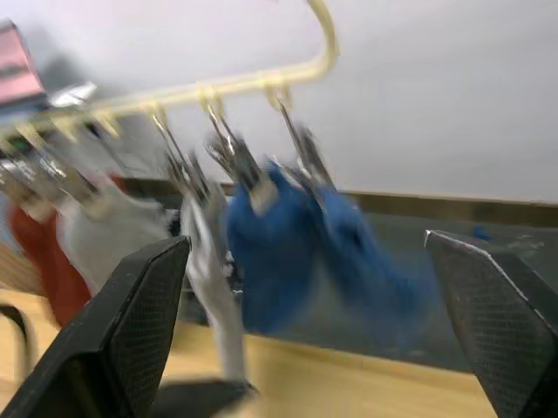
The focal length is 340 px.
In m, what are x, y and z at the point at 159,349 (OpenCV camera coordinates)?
(-0.028, 0.033, 0.077)

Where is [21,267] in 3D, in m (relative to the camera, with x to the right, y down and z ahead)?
(-0.386, 0.093, 0.504)

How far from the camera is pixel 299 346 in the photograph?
34.1cm

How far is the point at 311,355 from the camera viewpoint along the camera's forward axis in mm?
330

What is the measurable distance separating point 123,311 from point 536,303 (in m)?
0.077

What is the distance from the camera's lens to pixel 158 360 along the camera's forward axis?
77 mm

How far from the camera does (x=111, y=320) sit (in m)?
0.061

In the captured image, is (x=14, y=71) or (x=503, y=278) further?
(x=14, y=71)

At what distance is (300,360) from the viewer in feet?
1.083

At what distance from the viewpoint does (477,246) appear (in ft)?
0.253

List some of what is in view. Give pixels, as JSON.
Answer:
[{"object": "blue socks", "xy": [289, 252]}]

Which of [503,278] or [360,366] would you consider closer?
[503,278]

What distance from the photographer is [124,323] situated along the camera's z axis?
6.2 cm

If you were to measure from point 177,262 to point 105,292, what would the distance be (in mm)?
26

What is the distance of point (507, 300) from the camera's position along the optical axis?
0.068 metres
